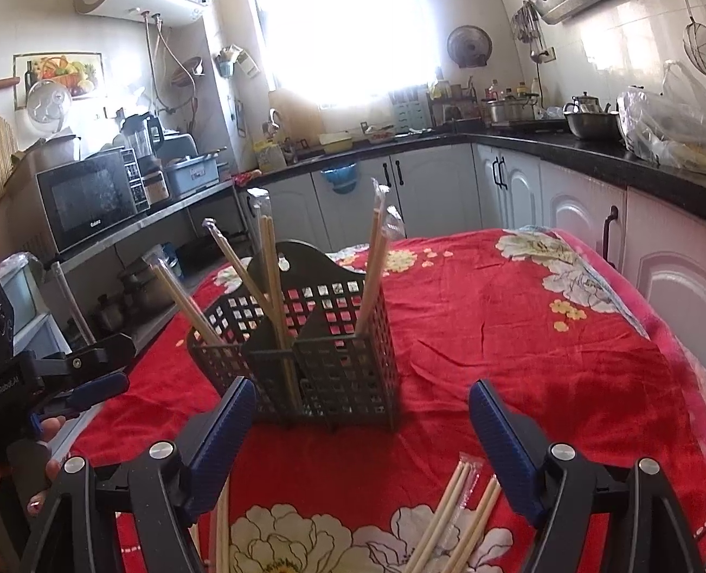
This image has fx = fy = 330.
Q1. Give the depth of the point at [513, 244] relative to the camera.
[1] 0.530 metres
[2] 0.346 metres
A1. 1

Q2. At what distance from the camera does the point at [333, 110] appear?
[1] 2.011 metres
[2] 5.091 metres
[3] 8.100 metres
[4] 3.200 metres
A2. 1

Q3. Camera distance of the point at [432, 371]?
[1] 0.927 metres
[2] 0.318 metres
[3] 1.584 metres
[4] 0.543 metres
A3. 2

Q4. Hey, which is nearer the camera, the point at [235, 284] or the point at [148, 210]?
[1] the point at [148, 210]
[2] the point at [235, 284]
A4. 2

